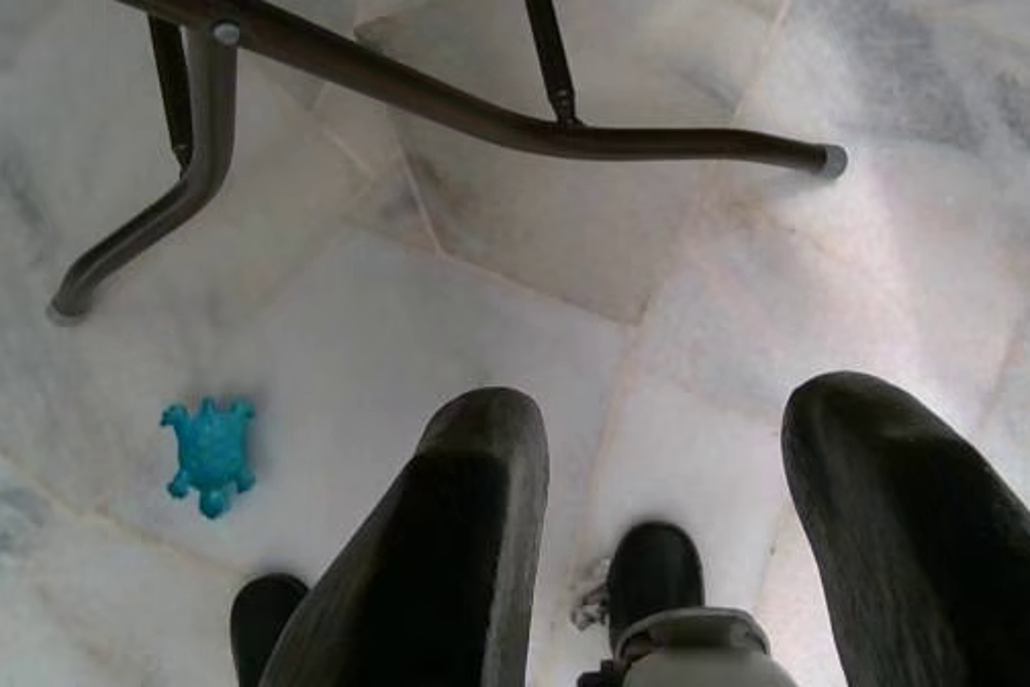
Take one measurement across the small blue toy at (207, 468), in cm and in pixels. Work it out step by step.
Actual span ~ 9.2 cm
Endpoints: (207, 397), (207, 516)
Span in the image = 516 - 397 = 119 px
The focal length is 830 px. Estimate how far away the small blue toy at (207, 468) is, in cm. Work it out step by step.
Depth = focal length * actual span / span in the image = 830 * 9.2 / 119 = 64.2 cm
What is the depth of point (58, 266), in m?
0.68
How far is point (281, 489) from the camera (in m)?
0.65
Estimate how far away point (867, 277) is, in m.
0.66
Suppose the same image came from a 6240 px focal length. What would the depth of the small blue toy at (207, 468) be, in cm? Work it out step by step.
Depth = focal length * actual span / span in the image = 6240 * 9.2 / 119 = 482.4 cm
